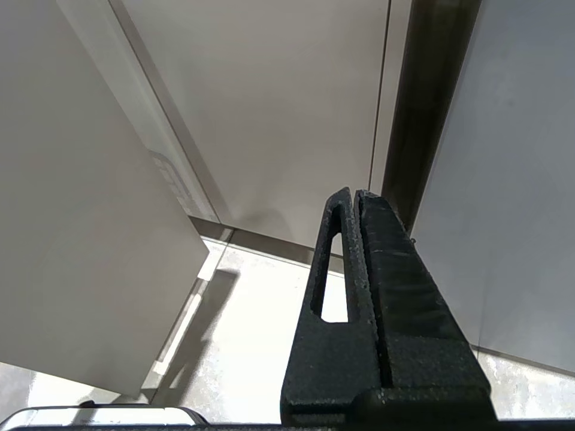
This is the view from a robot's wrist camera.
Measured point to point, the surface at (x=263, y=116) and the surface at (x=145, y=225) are 24 cm apart.
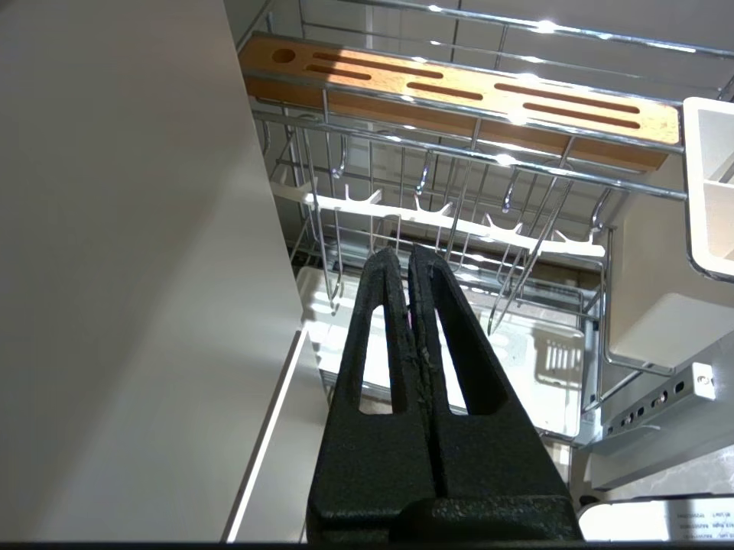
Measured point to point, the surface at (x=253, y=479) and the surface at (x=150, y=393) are 19 cm apart.
